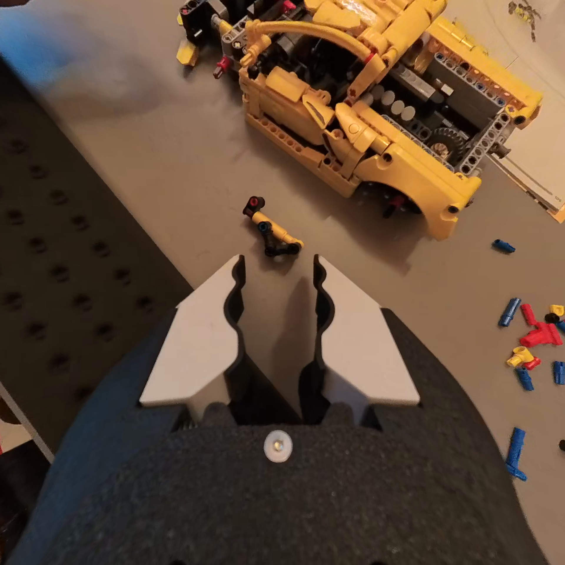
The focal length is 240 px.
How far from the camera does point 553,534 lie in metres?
0.152

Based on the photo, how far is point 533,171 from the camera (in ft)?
0.641

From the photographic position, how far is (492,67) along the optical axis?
0.150 metres

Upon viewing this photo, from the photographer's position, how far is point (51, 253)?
0.133m

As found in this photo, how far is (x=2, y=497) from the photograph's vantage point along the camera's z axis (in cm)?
16.3

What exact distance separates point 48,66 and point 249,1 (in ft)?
0.522

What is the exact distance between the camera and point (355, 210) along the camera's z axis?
0.179 meters

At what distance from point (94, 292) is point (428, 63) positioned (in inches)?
10.44

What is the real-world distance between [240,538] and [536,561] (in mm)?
49

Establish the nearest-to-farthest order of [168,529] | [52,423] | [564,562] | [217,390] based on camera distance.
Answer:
[168,529]
[217,390]
[52,423]
[564,562]

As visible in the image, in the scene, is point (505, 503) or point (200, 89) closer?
point (505, 503)

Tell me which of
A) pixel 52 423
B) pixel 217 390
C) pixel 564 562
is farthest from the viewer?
pixel 564 562

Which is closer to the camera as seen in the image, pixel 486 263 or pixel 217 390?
pixel 217 390

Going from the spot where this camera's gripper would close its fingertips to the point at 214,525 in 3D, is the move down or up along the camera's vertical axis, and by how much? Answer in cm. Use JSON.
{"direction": "down", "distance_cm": 5.6}

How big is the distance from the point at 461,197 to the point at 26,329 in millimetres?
245

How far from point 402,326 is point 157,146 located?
19.9 cm

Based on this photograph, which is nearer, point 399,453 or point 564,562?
point 399,453

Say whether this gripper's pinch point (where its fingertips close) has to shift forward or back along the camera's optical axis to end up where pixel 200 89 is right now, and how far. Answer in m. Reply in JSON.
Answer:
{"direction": "forward", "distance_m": 0.033}

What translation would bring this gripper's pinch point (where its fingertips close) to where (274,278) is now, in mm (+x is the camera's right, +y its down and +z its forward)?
(-5, 12, 14)

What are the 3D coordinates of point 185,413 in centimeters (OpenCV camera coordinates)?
(-2.5, 3.4, 6.1)

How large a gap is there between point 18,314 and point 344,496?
6.76 inches

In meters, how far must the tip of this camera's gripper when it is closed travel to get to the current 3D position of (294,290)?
0.027

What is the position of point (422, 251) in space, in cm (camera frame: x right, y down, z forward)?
(10.5, -2.3, 17.8)

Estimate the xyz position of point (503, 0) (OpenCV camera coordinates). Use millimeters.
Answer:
(195, -249, 209)

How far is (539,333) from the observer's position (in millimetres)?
168

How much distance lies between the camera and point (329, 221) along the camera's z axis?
176 mm

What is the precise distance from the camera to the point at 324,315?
10.4 cm
